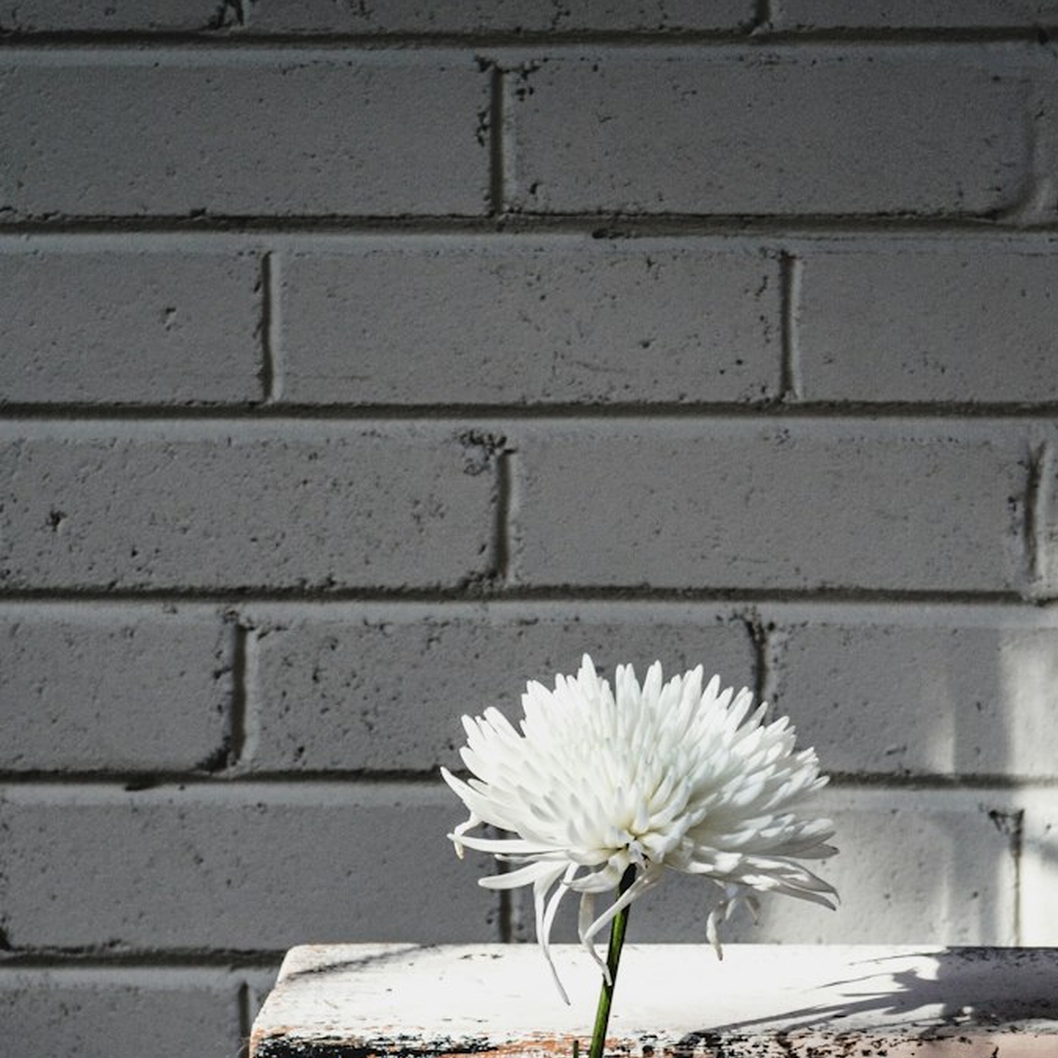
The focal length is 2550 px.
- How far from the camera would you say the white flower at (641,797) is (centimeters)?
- ~84.0 centimeters
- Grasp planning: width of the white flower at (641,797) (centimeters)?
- ~13.1 centimeters
